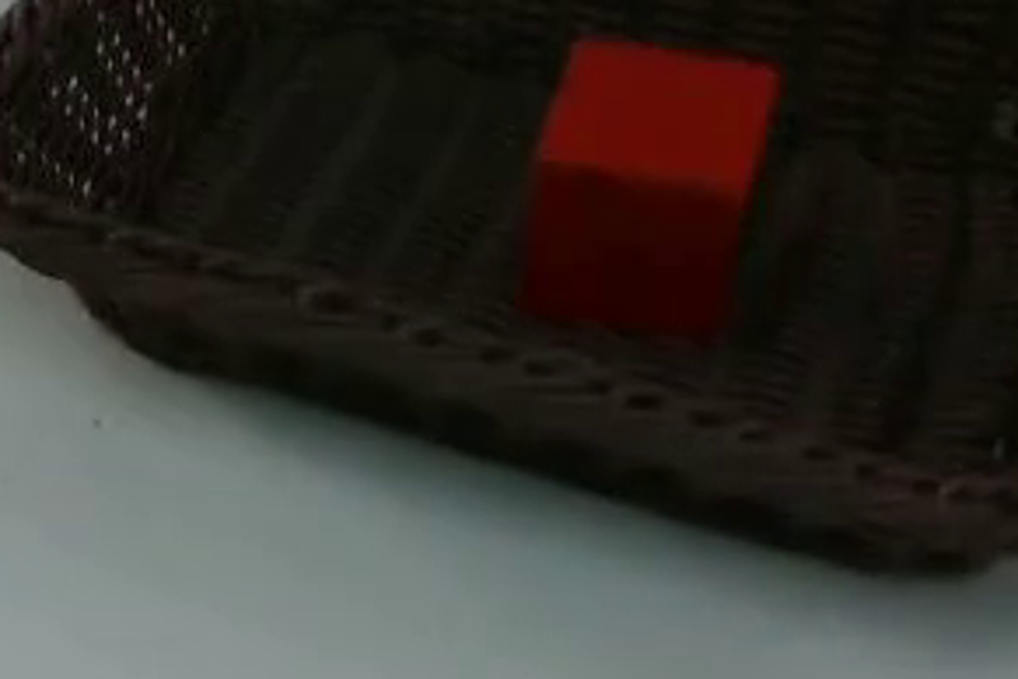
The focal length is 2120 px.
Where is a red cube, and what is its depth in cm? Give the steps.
Position in the image: (652, 141)
Edge pixels: (617, 327), (672, 49)
Span in the image = √((672 - 617)² + (327 - 49)²) = 283 px
Actual span ≈ 6.7 cm
Distance = focal length · actual span / span in the image = 2120 · 6.7 / 283 = 50.2 cm
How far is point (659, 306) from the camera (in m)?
0.515
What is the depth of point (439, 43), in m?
0.598
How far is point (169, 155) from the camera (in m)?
0.570
